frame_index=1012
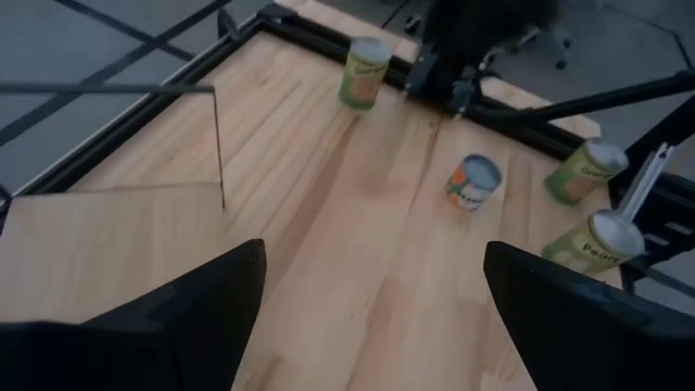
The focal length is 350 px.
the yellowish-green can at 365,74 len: 11.4 cm
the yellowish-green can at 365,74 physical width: 6.4 cm
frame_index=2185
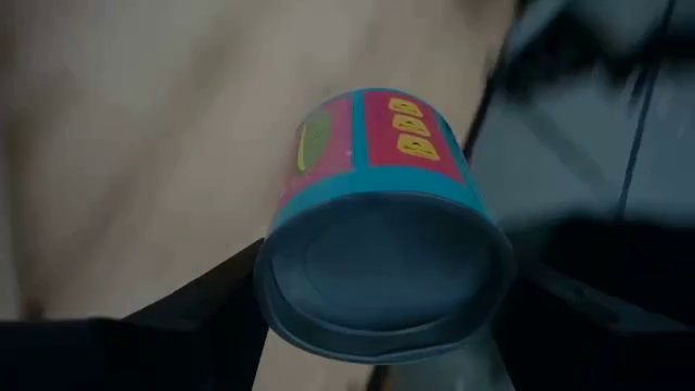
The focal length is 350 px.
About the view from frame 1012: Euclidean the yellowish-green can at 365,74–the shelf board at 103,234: 41.6 cm
